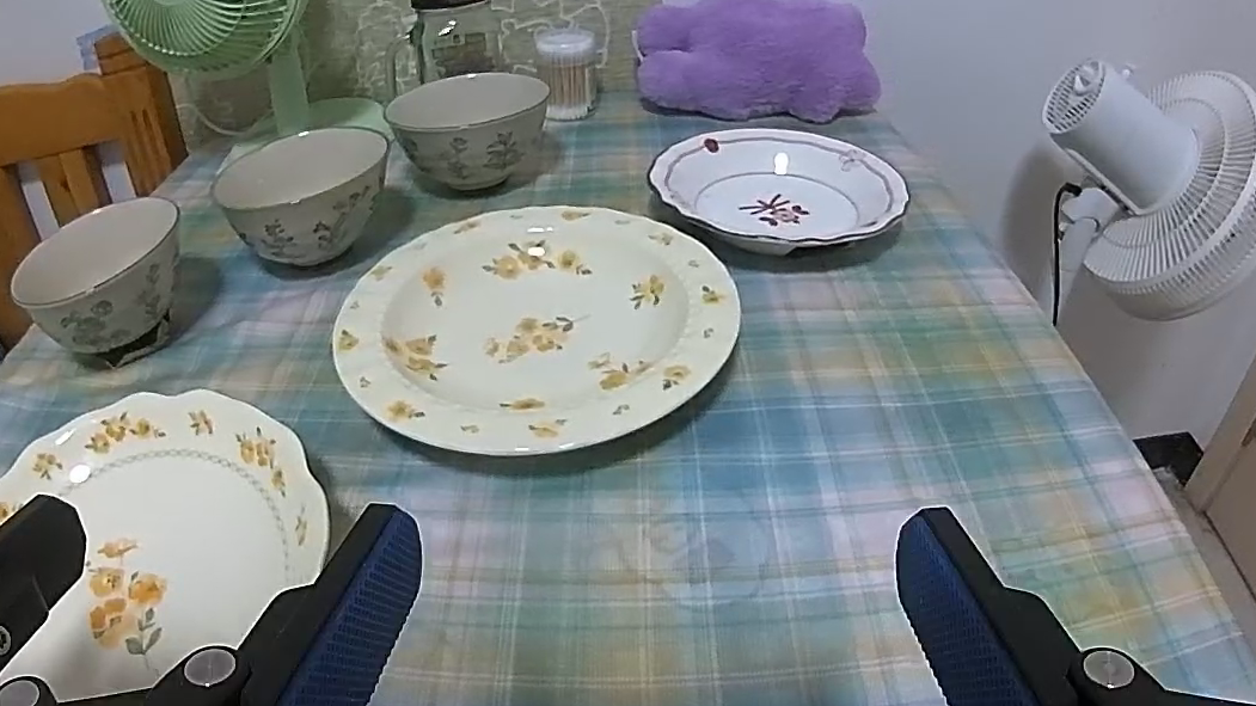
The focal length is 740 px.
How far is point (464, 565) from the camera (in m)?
0.278
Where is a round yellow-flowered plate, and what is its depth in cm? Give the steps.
Position in the image: (513, 330)
Edge pixels: (334, 349), (738, 313)
Span in the image = √((738 - 334)² + (349 - 313)²) = 406 px
Actual span ≈ 20.1 cm
Distance from the camera = focal length × actual span / span in the image = 740 × 20.1 / 406 = 36.6 cm
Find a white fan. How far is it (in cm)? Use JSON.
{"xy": [1183, 201], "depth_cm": 58.2}
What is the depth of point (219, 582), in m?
0.252
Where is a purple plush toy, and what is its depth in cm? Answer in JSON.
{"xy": [737, 50], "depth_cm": 63.3}
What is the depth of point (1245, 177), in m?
0.509
